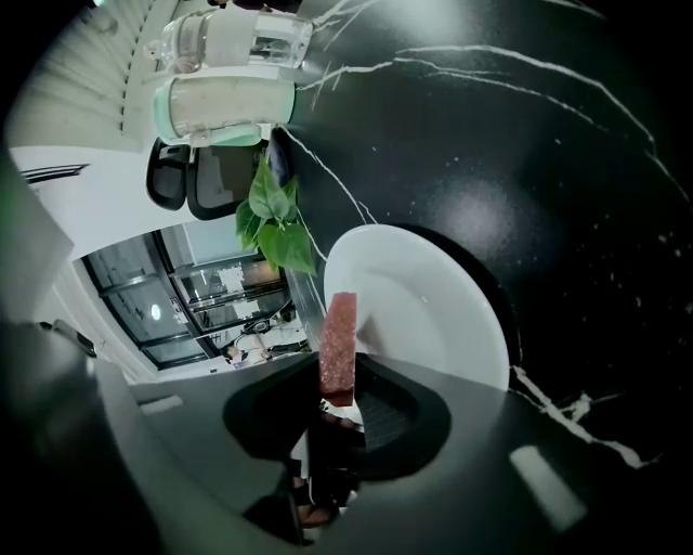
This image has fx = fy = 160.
Work out how far the surface at (214, 365) is from the camera's viewpoint. Give it in millimetres. 3455 mm
How far is the white plate from me, looking through this camera, in millimetres? 62 mm
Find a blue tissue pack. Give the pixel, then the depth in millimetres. not in frame
